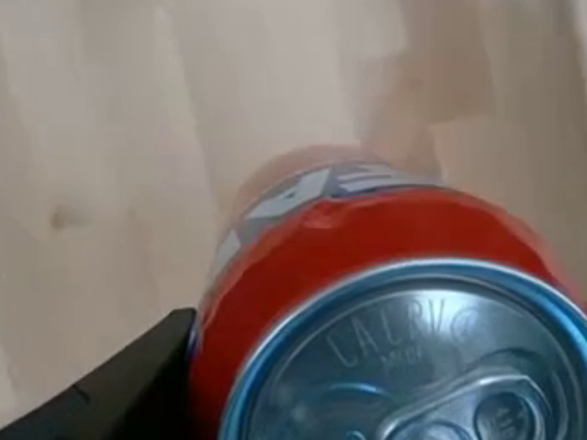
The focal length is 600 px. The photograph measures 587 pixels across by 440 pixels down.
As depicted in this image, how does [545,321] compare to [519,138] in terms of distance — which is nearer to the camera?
[545,321]

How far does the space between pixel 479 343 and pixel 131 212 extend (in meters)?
0.30

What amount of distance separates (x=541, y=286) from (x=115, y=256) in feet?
1.02

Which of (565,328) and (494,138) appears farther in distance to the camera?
(494,138)

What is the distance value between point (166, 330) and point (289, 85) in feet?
0.94

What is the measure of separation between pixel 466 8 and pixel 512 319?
13.40 inches

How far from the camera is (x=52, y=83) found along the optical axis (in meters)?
0.35

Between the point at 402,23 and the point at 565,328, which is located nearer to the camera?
the point at 565,328

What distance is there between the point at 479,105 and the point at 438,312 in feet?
1.07

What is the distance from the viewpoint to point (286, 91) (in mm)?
367

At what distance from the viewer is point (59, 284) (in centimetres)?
35.5

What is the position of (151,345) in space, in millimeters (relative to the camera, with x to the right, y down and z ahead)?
(-22, 19, 92)

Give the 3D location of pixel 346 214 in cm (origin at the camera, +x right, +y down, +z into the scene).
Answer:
(0.8, -0.1, 9.1)

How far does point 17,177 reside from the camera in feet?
1.15

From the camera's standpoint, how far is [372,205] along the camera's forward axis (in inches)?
3.57

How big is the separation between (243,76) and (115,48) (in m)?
0.07

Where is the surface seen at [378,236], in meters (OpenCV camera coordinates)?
(0.012, 0.002, 0.084)

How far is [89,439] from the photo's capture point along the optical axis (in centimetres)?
6.6

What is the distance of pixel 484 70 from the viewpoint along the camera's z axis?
0.38 metres

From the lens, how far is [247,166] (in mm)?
365

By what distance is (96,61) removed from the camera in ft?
1.17
